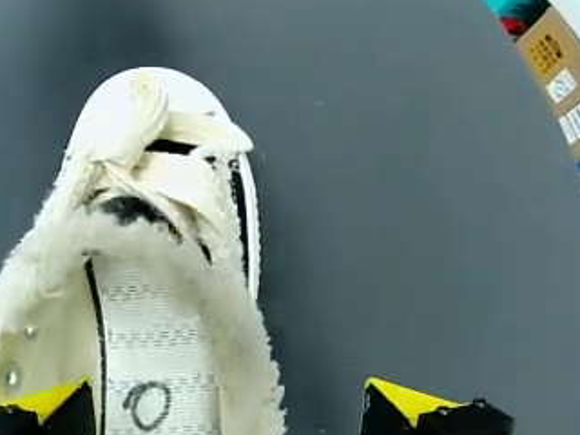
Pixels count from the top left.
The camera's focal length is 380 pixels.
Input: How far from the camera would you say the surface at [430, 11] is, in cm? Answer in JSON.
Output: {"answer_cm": 33.8}
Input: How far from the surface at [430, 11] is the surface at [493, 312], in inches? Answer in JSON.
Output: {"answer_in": 11.5}
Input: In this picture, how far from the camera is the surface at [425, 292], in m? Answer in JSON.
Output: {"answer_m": 0.232}
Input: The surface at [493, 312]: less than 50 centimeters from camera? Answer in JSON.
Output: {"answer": true}
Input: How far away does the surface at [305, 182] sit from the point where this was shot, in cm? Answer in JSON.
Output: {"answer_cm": 23.1}
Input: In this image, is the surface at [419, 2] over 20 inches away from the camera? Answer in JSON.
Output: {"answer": false}
